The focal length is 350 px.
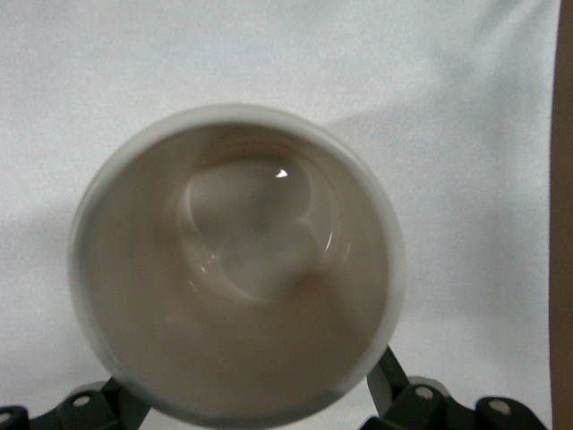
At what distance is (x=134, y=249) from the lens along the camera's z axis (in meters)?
0.139

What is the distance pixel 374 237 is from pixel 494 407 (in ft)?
0.302

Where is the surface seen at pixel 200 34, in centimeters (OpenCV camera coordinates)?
(-4.2, -8.6, 16.3)

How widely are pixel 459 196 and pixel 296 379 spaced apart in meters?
0.118

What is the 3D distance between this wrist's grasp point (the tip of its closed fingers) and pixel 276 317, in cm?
1.2

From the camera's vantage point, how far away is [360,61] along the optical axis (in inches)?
6.48

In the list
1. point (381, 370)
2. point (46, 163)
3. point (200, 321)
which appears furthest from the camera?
point (46, 163)

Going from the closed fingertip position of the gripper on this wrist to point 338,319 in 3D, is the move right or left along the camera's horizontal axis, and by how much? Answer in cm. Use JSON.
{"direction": "right", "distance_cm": 3.3}

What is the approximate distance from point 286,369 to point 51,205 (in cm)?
14.3

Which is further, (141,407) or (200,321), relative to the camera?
(200,321)

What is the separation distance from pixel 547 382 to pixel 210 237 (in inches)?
7.72

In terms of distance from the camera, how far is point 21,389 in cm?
18.7

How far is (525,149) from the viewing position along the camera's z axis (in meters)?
0.170

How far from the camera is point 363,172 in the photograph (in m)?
0.172

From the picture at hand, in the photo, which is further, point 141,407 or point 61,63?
point 61,63

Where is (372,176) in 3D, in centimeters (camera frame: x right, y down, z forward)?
(4.1, -2.0, 17.2)

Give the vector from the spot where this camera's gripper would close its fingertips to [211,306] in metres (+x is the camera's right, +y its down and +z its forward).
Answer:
(-0.026, -0.017, 0.001)

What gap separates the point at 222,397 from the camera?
0.113 meters

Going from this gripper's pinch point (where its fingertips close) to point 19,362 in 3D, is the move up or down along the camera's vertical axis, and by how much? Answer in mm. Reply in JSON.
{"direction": "down", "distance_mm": 19}

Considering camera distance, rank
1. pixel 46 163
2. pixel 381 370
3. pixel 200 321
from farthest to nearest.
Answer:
pixel 46 163
pixel 200 321
pixel 381 370

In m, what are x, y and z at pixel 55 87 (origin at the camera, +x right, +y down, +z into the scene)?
(-0.114, -0.063, 0.167)

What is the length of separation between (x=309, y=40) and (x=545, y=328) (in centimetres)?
19.2

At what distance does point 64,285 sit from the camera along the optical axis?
18.1 centimetres

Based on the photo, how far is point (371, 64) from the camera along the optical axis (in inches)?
6.48

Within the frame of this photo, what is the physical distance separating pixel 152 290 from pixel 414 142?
138 mm

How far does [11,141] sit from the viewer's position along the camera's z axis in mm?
171
